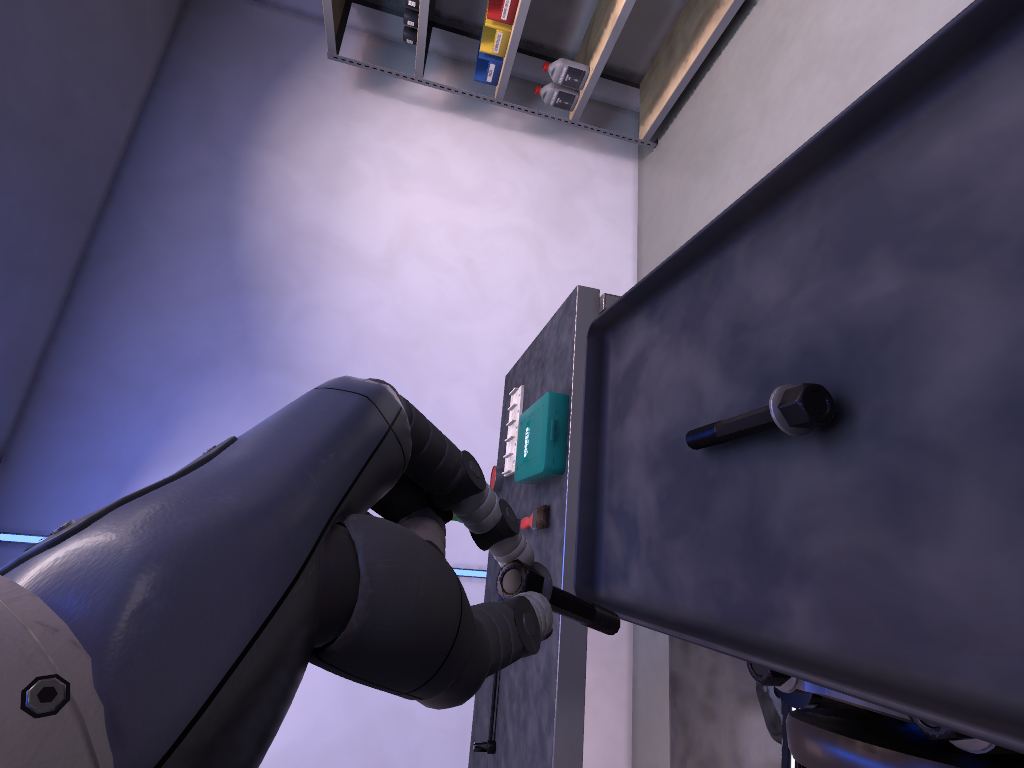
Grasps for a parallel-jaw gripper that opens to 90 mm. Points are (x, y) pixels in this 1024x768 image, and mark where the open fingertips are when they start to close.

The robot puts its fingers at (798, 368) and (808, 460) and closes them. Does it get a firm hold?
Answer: Yes

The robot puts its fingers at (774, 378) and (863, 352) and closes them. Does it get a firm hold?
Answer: No

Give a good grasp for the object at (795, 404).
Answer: [[764, 410], [884, 399]]

